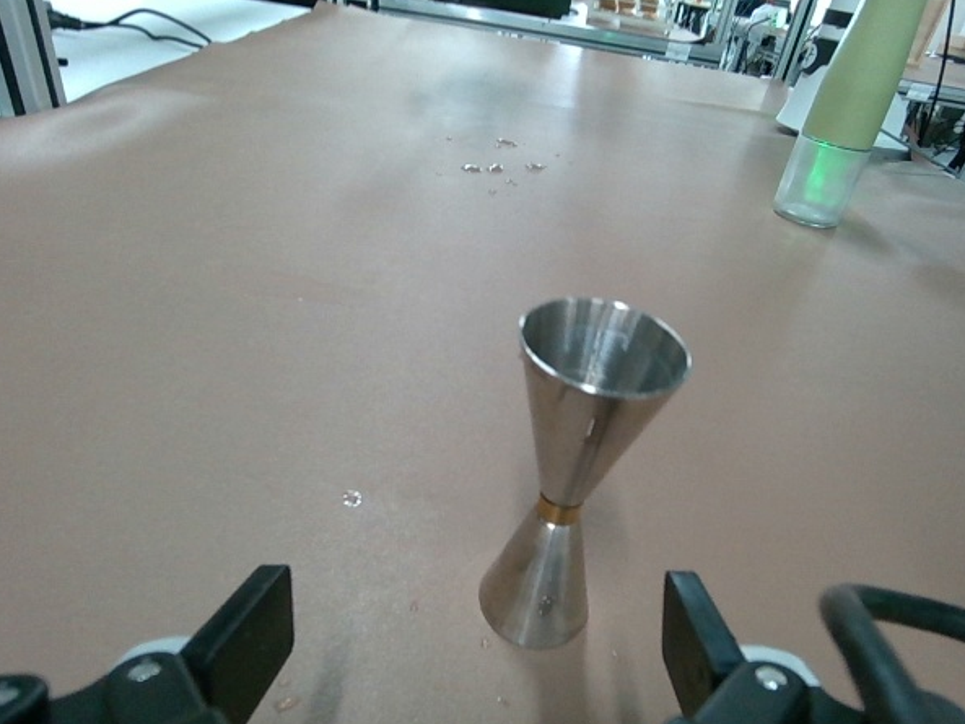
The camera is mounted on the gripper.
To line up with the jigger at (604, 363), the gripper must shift right.
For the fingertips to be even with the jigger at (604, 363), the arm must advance 0.034 metres.
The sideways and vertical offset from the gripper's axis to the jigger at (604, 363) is 0.037 metres right and 0.059 metres up.
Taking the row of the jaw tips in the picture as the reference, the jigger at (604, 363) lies above it.
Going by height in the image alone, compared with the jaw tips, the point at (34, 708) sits lower.
